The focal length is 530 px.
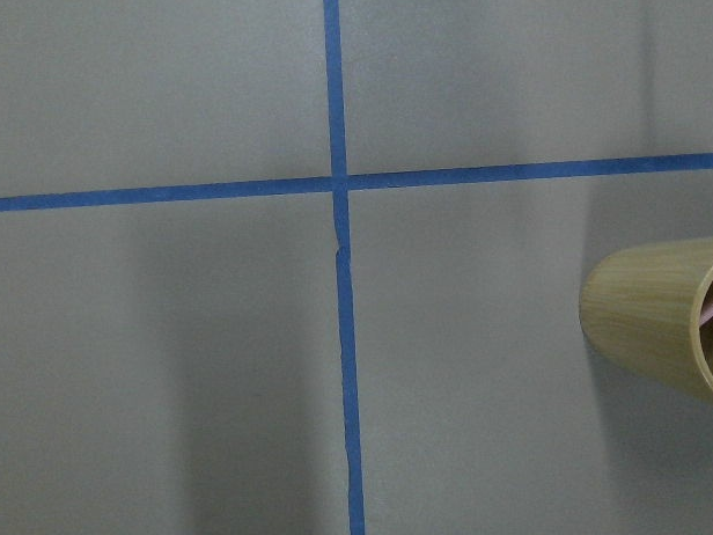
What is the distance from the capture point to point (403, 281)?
0.356 meters

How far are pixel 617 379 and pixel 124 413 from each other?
33.2cm

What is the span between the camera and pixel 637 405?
0.351 meters

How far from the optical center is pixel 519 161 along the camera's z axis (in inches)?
13.81

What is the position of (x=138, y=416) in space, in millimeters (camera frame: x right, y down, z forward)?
(-149, 101, 367)

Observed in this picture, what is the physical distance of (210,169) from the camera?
1.182ft

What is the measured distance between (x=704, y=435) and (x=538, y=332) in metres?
0.128

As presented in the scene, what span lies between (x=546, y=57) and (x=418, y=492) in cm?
30.0

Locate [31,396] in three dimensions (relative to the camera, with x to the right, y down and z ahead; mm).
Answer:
(-224, 89, 370)

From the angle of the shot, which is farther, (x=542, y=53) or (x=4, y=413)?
(x=4, y=413)

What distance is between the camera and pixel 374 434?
14.15 inches

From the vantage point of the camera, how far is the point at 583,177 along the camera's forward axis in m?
0.349

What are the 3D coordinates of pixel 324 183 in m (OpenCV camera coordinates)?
(-0.021, -0.056, 0.357)

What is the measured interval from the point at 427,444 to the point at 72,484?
0.806 feet

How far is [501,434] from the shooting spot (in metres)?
0.355

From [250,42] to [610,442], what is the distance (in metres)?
0.357

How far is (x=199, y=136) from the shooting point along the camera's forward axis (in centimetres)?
36.0

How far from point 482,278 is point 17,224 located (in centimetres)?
31.7

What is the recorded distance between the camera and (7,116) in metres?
0.366
